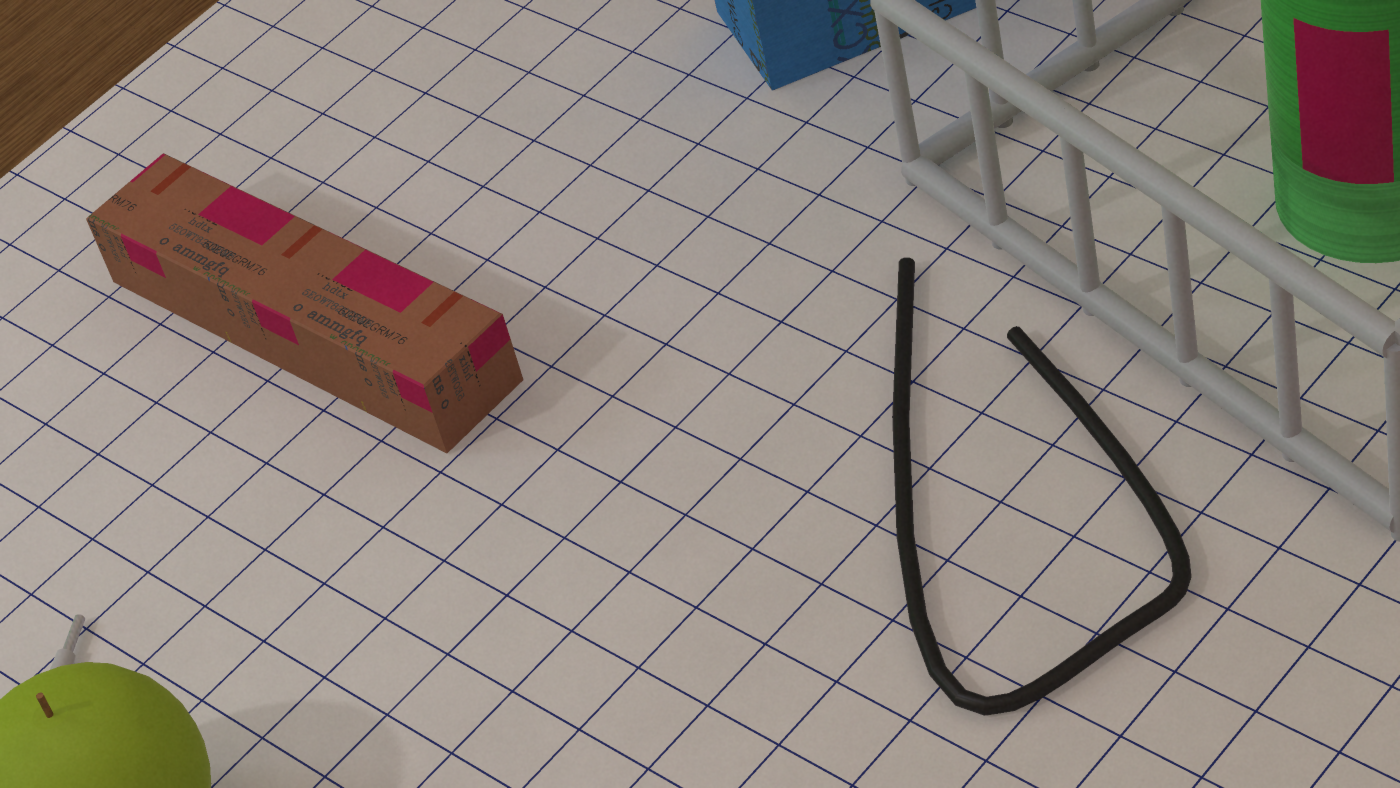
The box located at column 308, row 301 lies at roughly 121 centimeters from the camera.
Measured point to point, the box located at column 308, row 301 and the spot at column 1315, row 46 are 39 centimeters apart.
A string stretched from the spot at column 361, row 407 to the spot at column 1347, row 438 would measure 37 centimeters.
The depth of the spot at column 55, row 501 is 121 centimeters.
